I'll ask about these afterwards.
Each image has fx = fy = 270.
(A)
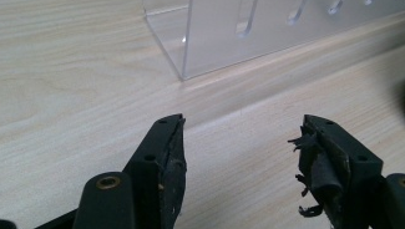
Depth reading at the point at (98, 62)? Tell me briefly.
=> Roughly 17.5 cm from the viewpoint.
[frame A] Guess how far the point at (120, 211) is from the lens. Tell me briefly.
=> Depth: 6.0 cm.
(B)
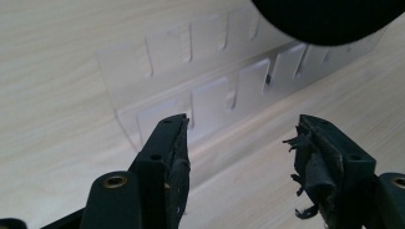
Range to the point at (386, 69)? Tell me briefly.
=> 31.4 cm from the camera.
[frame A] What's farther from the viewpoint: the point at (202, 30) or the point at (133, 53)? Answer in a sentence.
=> The point at (133, 53) lies farther out.
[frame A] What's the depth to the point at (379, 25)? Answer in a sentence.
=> Its depth is about 23.8 cm.
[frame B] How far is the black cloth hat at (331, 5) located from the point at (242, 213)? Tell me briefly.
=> About 17.0 cm, straight-line.
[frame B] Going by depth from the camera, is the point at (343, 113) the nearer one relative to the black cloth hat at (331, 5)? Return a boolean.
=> False
